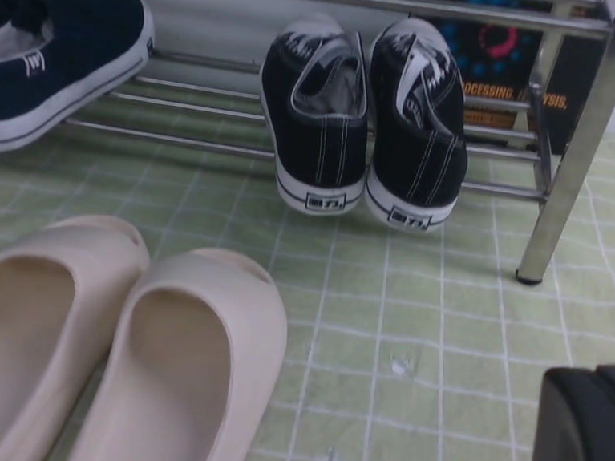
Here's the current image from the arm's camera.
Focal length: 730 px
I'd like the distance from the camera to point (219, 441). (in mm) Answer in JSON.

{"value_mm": 426}

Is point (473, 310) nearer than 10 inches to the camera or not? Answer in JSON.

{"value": false}

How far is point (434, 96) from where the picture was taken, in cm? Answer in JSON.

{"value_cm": 58.2}

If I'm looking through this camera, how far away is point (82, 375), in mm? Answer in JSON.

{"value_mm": 483}

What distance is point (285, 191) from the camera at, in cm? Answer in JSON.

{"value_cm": 56.2}

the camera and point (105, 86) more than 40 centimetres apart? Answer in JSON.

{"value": true}

